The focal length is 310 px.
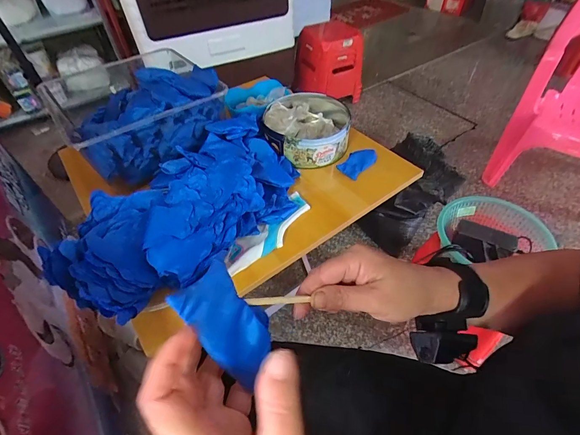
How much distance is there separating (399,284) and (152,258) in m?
0.363

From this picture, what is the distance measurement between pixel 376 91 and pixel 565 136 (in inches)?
37.73

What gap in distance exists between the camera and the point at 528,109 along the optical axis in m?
1.055

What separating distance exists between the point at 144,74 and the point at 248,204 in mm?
476

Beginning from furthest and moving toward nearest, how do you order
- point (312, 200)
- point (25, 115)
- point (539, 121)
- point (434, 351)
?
point (25, 115) > point (539, 121) > point (312, 200) > point (434, 351)

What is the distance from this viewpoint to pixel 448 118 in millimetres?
1542

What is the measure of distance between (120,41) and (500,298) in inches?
68.44

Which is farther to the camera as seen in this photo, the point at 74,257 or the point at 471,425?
the point at 74,257

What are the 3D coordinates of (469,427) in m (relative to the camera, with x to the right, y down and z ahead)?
(0.138, 0.161, 0.241)

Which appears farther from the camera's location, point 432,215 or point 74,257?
point 432,215

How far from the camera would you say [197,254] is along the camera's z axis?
1.533ft

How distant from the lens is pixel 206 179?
0.549 metres

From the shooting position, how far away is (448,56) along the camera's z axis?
80.96 inches

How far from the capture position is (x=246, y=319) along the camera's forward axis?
0.232 metres

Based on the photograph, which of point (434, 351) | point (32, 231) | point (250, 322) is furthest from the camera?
point (32, 231)

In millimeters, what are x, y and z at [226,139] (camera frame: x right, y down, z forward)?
(-127, -156, 632)

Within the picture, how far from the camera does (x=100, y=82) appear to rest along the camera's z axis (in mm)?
1595

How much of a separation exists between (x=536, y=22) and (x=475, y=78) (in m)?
0.561

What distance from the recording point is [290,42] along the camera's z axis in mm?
1445

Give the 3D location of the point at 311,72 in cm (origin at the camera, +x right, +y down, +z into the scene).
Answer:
(10.8, -74.0, 160.2)

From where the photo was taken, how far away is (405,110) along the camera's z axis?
1.636 m

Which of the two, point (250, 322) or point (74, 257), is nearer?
point (250, 322)

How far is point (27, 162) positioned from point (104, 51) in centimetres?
72.8
